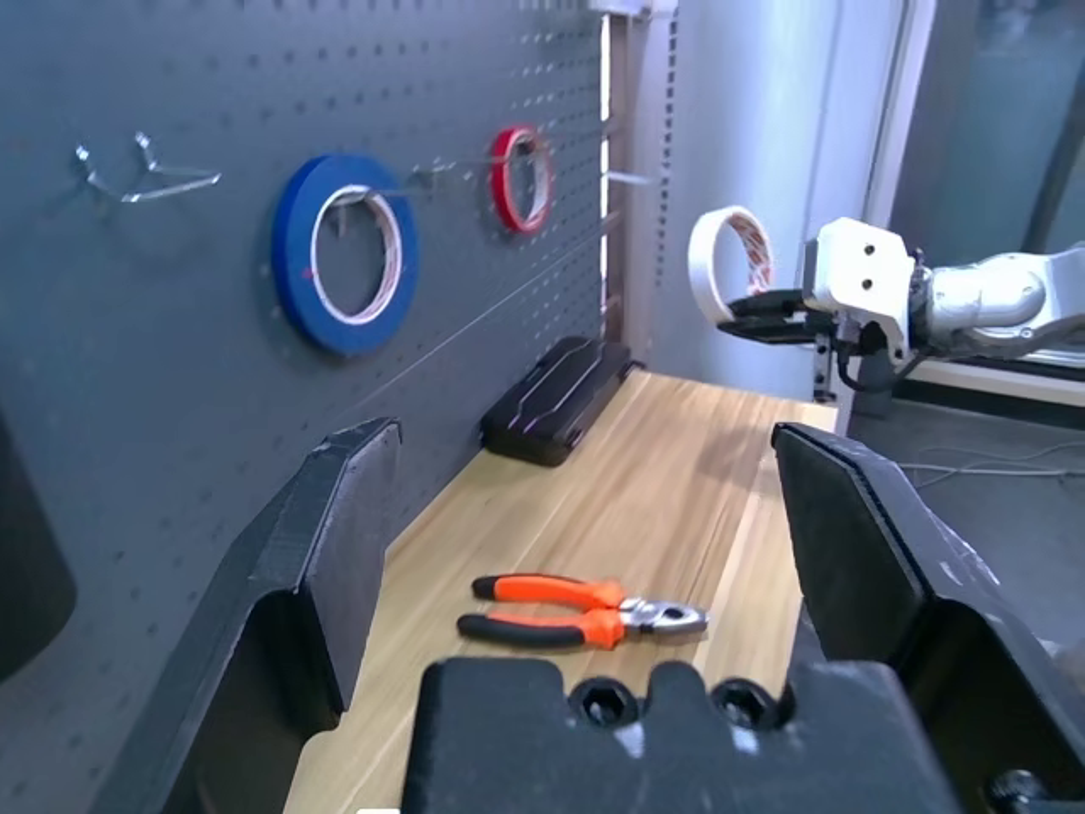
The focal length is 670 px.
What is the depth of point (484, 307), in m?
0.576
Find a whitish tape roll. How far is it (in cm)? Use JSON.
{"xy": [740, 219], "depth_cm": 47.5}
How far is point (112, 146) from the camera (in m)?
0.274
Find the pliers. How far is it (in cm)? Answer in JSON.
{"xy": [612, 614], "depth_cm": 41.7}
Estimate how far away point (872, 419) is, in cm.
172.7
